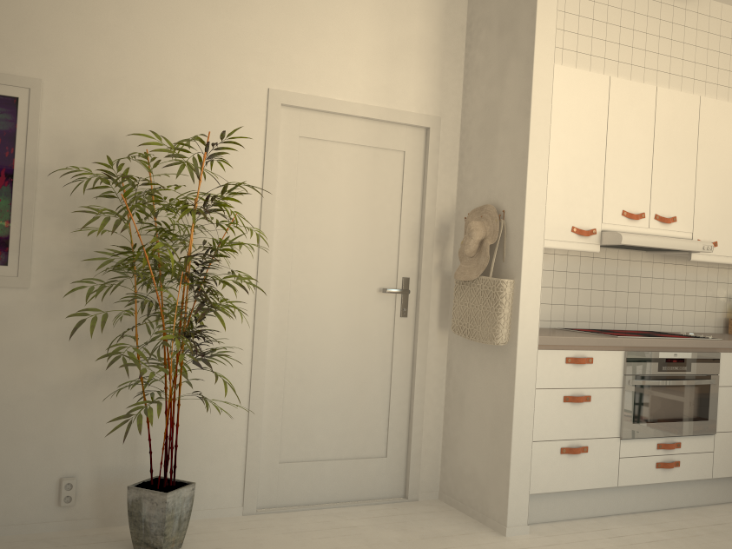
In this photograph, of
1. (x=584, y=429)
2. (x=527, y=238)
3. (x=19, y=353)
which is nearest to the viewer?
(x=19, y=353)

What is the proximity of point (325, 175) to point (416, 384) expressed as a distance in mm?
1188

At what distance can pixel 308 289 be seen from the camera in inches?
151

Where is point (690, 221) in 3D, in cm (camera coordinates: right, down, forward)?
(187, -30, 443)

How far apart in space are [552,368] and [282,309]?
134cm

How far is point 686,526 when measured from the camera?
3886 millimetres

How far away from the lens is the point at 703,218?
176 inches

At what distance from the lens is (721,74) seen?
4520 millimetres

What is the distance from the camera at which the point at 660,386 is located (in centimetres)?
403

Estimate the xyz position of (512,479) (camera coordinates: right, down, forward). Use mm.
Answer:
(683, 956, 3587)

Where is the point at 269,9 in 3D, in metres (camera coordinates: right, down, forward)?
(-0.46, -1.26, 3.66)

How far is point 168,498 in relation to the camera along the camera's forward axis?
120 inches

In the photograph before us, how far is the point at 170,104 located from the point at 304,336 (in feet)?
4.15

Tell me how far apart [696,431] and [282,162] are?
8.63ft

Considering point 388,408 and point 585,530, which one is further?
point 388,408

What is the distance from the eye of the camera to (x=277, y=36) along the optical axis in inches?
145

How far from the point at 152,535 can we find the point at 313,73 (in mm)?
2215

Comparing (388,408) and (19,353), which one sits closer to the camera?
(19,353)

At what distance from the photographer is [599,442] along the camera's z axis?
3.88 meters

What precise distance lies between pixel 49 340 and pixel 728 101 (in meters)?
3.94

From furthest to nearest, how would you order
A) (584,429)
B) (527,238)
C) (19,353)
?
(584,429) > (527,238) > (19,353)

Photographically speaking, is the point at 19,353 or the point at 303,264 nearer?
the point at 19,353

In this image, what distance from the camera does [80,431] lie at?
3345mm
